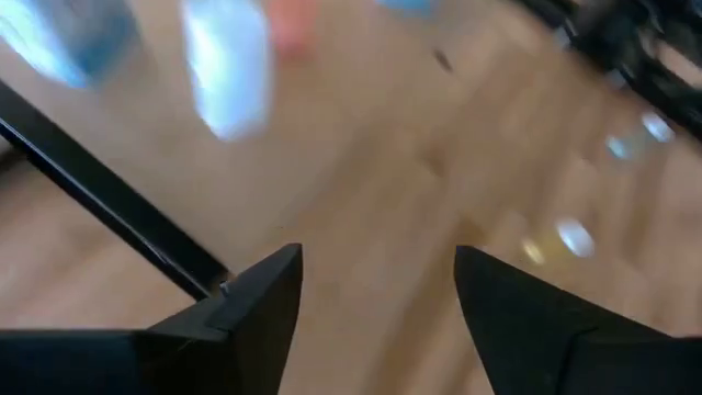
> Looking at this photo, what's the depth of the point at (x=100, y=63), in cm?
The depth is 17.1 centimeters.
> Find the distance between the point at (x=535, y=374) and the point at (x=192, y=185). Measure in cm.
Looks like 15.6 centimeters.
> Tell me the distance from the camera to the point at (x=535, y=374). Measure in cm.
Roughly 7.0 centimeters from the viewpoint.
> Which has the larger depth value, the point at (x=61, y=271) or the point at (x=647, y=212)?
My answer is the point at (x=647, y=212).
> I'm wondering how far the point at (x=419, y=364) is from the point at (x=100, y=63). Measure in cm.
My estimate is 31.0 centimeters.
